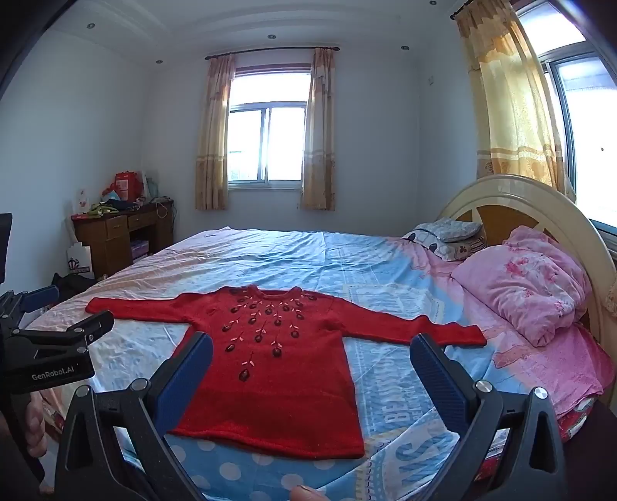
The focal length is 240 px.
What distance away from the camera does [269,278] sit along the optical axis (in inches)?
30.00

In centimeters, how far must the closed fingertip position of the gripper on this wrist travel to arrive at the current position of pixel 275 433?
22.6

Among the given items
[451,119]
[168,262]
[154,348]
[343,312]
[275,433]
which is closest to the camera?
[275,433]

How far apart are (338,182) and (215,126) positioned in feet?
4.457

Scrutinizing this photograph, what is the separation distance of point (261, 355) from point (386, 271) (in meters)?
0.618

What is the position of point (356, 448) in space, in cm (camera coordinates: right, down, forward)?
(5.7, 23.3, 23.0)

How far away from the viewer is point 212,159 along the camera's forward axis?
2.019m

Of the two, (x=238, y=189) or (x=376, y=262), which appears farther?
(x=238, y=189)

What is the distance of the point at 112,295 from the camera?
1.701ft

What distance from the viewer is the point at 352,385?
1.087 feet

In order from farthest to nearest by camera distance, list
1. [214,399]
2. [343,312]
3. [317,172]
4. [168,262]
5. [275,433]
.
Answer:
[317,172] > [168,262] > [343,312] > [214,399] > [275,433]

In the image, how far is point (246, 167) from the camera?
2206 mm

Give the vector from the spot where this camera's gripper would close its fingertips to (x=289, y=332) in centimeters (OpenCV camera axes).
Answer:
(-4.6, 10.2, 34.3)

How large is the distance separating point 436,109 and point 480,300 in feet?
5.961

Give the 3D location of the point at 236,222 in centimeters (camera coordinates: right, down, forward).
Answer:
(-76.0, -42.4, 228.6)

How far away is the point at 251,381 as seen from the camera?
1.091 feet

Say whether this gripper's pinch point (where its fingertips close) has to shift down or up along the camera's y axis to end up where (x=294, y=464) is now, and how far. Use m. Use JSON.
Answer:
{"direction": "down", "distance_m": 0.209}

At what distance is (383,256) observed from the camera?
1075 mm

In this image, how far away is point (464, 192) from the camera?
1255 mm

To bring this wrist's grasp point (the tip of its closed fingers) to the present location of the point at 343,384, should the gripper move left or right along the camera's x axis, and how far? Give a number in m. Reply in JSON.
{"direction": "right", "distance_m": 0.049}

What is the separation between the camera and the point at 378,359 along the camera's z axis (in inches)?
15.90

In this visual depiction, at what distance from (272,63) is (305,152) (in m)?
1.120

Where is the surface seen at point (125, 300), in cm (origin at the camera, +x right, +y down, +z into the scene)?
(-52.3, 10.2, 50.6)

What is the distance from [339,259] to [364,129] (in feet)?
5.428

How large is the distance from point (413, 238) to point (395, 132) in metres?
1.259

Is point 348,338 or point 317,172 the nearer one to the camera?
point 348,338

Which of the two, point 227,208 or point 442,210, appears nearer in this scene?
point 442,210
